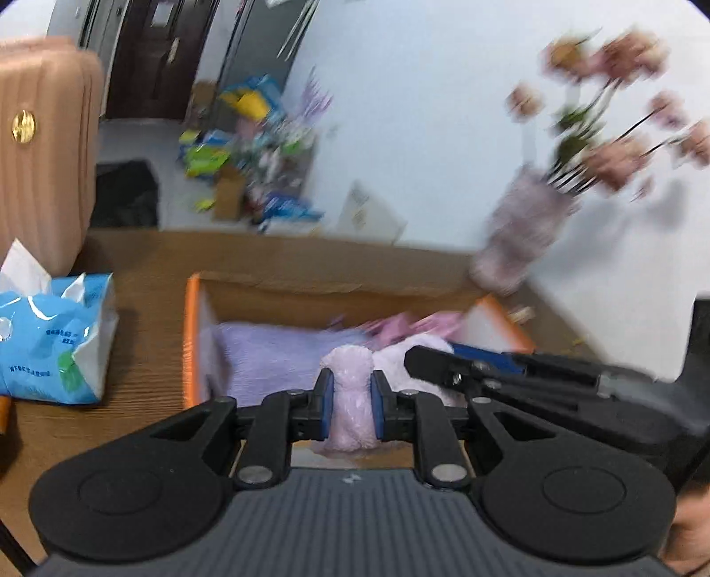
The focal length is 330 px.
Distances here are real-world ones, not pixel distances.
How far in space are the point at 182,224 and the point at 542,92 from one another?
1917 millimetres

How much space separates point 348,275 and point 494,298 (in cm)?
30.0

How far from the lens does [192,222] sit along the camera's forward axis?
1841 millimetres

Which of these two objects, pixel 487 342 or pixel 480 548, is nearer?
pixel 480 548

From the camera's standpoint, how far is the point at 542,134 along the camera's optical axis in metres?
0.700

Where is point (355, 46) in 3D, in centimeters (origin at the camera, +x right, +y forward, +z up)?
(1.0, 147.6, 140.0)

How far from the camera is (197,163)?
2223 mm

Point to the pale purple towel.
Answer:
[352,399]

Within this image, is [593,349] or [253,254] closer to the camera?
[253,254]

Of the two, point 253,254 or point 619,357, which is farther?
point 619,357

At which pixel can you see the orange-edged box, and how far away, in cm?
(191, 337), 19.9 cm

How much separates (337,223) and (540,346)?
1.261 meters

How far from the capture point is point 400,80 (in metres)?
1.179

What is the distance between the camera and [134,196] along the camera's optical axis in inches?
31.31

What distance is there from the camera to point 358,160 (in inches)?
57.91

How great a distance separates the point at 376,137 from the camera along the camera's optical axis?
1.347 m

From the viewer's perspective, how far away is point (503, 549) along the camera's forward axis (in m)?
0.037

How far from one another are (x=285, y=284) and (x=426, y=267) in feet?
1.124

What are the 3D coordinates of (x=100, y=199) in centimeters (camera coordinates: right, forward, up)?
(-74.7, 73.9, 28.6)
